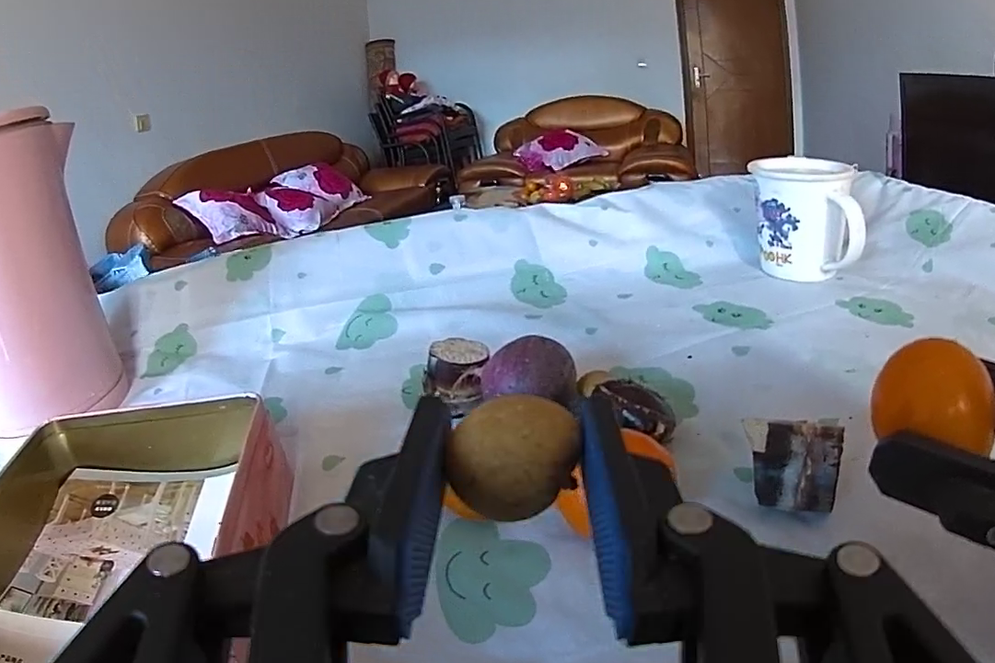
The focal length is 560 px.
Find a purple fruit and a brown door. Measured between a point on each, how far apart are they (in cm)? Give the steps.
Purple fruit: at (527, 370), depth ≈ 27.1 cm
Brown door: at (733, 55), depth ≈ 391.0 cm
Gap in the image plane ≈ 241.8 cm
Depth gap = 391.0 - 27.1 = 363.9 cm
Total distance = √(gap in the image plane² + depth gap²) = √(241.8² + 363.9²) = 436.9 cm
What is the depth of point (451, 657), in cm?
15.6
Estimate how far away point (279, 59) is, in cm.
344.7
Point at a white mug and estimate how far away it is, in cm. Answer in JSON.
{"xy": [802, 216], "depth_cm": 41.9}
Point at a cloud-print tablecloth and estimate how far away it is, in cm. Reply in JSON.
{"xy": [714, 285], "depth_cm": 45.2}
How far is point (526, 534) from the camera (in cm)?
21.2
